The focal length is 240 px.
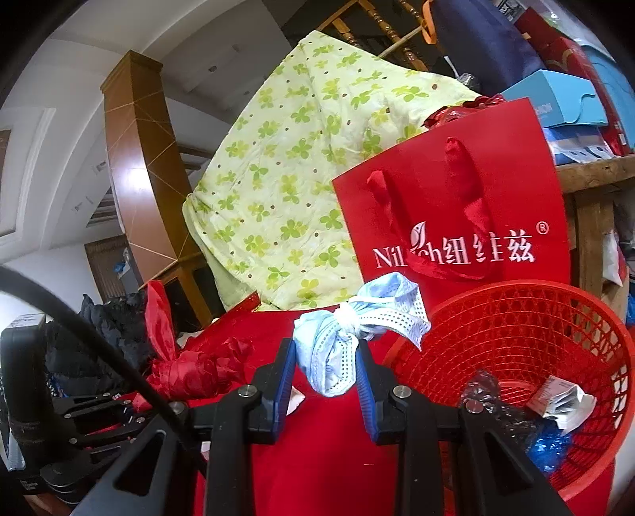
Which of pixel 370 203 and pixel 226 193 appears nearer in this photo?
pixel 370 203

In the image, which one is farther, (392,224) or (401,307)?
(392,224)

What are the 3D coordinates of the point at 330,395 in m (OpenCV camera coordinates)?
(0.004, 0.058, 0.114)

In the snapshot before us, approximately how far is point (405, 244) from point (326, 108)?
765mm

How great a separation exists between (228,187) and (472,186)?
1202 millimetres

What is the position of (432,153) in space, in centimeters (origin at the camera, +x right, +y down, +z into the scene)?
(12.8, -14.6, 23.4)

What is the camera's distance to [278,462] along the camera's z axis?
0.27m

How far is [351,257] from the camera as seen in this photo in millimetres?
984

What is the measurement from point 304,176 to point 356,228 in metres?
0.76

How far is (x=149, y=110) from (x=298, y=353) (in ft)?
6.12

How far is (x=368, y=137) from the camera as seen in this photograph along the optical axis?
0.65 m

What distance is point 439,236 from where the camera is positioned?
28.6 centimetres

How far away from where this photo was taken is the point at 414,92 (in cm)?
47.1

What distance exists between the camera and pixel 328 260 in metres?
1.03

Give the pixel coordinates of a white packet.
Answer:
[563, 400]

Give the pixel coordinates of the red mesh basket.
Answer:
[516,329]

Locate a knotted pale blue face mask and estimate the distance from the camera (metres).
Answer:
[349,333], 0.120 metres

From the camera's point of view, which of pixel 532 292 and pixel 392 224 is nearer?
pixel 532 292

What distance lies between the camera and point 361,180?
343 mm

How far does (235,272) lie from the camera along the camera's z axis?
108.0cm
